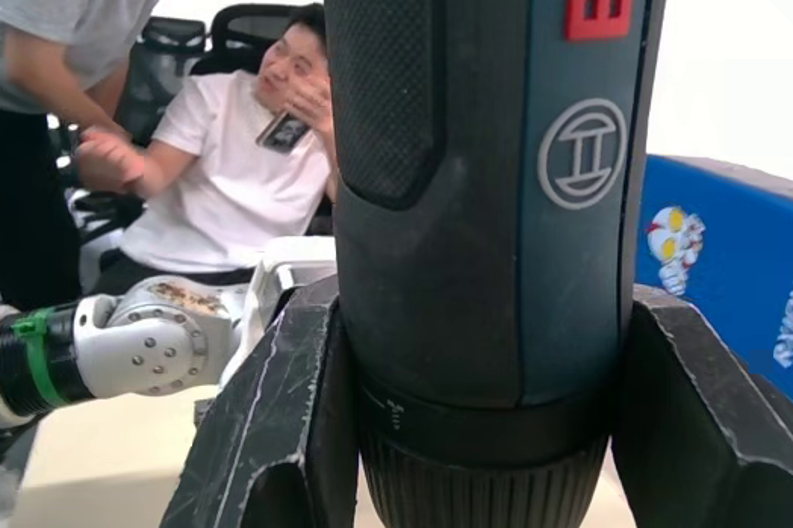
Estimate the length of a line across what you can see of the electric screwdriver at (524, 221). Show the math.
True size: about 3.4 cm
Edge pixels: (335, 221), (634, 221)
Apparent size = 634 - 335 = 299 px
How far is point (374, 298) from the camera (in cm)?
6.7
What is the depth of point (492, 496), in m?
0.073
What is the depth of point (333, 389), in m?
0.065
